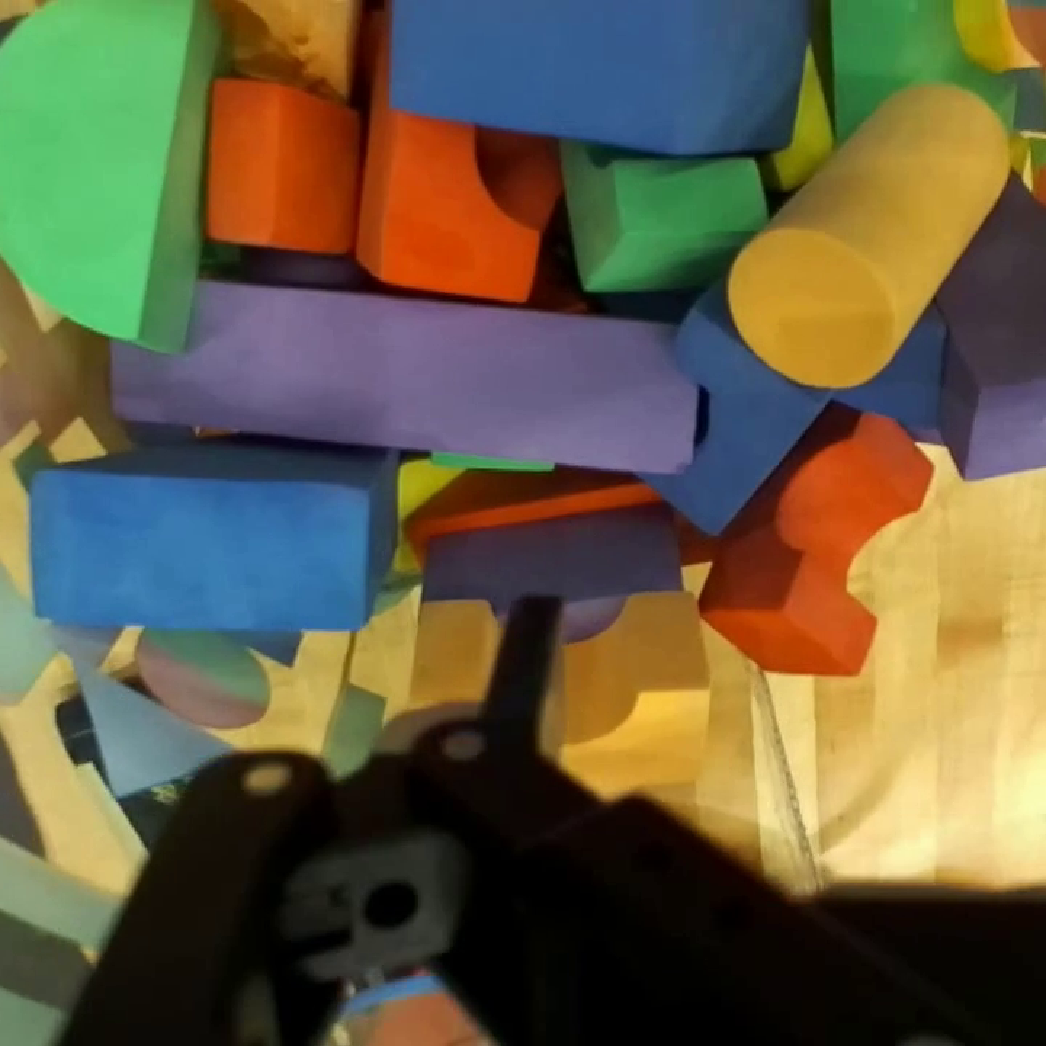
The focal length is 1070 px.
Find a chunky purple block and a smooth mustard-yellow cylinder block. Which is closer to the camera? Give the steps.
Chunky purple block: pixel (310, 365), depth ≈ 27.4 cm
Smooth mustard-yellow cylinder block: pixel (840, 273), depth ≈ 21.9 cm
Comparison: 21.9 < 27.4
Closer: smooth mustard-yellow cylinder block
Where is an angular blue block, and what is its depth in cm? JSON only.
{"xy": [220, 535], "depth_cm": 24.7}
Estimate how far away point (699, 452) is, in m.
0.284
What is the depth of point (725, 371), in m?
0.261
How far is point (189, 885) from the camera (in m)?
0.091
